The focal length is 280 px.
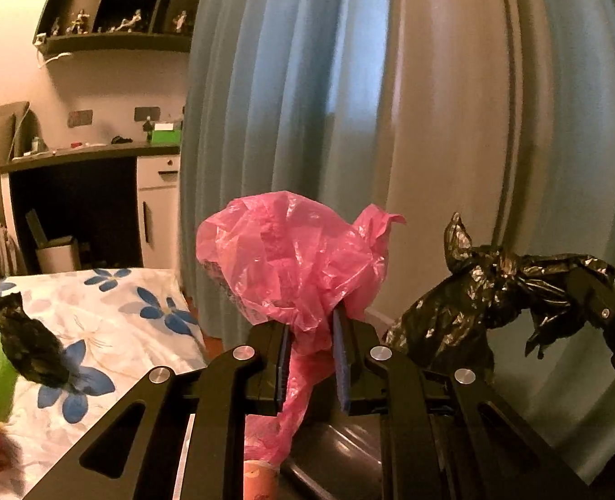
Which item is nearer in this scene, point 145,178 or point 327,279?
point 327,279

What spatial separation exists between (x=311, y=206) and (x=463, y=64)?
1.107ft

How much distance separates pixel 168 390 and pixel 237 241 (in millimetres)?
64

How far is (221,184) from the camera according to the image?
0.799 meters

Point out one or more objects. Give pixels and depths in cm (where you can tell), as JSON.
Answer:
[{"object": "pink plastic bag", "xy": [289, 262], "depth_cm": 11.0}, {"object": "crumpled black bag", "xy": [29, 344]}, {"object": "blue curtain", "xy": [316, 104], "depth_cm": 53.2}, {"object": "dark bin", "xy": [339, 466]}, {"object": "flowered bed", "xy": [103, 308], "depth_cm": 28.2}]

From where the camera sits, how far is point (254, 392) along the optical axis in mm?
68

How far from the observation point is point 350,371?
0.073 m

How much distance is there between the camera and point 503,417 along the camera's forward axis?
0.046 meters

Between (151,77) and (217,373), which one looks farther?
(151,77)

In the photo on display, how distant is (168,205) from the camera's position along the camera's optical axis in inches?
46.01

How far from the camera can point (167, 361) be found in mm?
255

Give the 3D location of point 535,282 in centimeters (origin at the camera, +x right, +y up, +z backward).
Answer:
(13.7, -2.2, -12.5)

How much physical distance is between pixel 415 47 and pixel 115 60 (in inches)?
67.97

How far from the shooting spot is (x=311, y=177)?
0.604 meters

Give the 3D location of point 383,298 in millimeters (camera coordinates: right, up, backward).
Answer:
(131, -84, -463)

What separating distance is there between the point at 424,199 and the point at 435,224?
0.129 feet

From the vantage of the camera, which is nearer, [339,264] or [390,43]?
[339,264]

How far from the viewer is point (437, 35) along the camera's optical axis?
0.284 m
